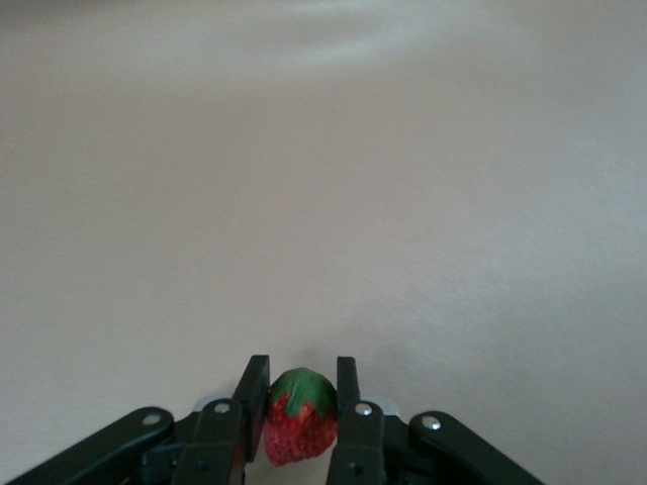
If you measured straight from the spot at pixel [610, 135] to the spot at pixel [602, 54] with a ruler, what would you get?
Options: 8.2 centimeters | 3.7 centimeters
8.2 centimeters
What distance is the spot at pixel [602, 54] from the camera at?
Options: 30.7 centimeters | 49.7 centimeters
30.7 centimeters
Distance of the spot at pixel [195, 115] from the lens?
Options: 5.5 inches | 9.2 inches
9.2 inches
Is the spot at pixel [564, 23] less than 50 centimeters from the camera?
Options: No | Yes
Yes
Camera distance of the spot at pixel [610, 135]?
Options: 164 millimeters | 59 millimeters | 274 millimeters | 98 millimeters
274 millimeters
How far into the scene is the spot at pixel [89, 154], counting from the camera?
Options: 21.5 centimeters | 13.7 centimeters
21.5 centimeters
